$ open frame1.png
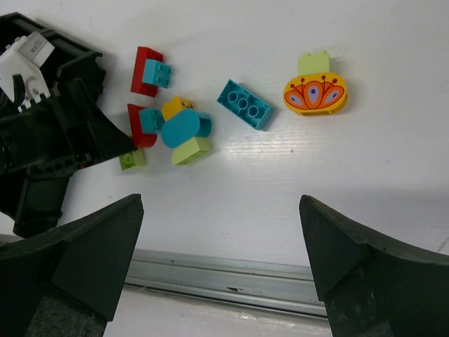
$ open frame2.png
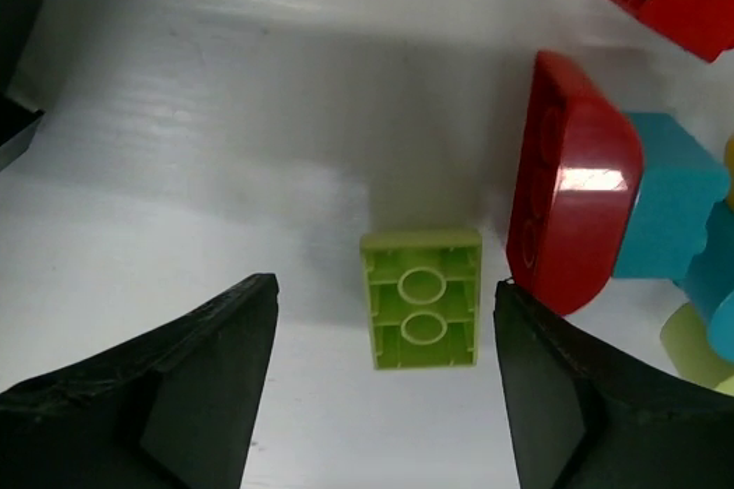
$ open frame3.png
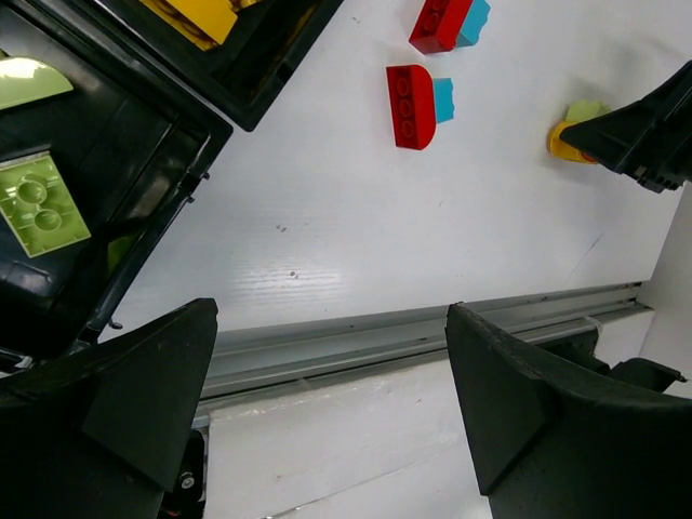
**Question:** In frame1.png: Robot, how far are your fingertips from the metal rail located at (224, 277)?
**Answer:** roughly 10.5 in

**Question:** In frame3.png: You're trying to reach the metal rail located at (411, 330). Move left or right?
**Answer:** right

